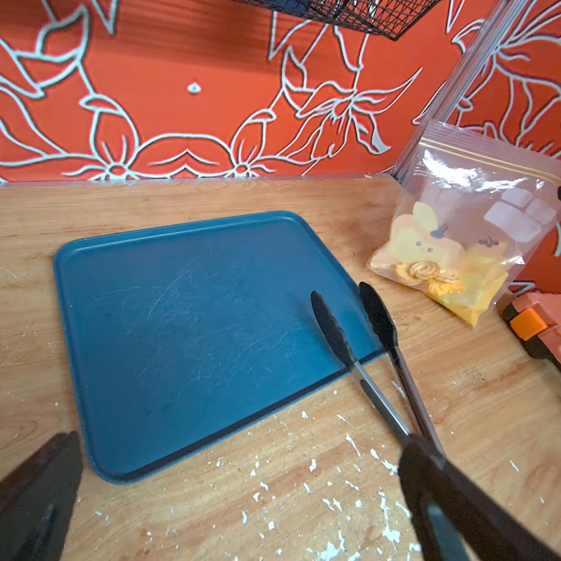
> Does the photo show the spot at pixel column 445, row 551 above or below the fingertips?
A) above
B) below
B) below
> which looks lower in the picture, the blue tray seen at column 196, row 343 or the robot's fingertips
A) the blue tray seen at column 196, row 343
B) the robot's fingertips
B) the robot's fingertips
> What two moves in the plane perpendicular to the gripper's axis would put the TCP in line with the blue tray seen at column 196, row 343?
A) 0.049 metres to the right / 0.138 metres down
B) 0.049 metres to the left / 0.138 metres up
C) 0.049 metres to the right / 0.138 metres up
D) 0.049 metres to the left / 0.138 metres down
D) 0.049 metres to the left / 0.138 metres down
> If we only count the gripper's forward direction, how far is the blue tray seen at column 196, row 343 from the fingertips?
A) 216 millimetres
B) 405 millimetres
A) 216 millimetres
